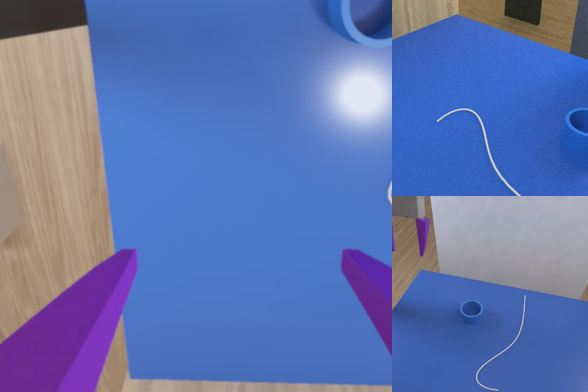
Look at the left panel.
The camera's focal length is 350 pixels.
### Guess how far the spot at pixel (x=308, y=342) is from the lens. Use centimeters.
65.4 centimeters

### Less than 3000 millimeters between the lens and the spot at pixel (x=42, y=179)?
Yep

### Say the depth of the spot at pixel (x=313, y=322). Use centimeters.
62.8 centimeters

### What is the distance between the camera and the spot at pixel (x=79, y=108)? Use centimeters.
125.6 centimeters

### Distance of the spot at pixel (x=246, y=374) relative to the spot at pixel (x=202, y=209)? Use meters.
0.388 meters

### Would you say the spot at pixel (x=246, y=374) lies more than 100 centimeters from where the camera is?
Nope

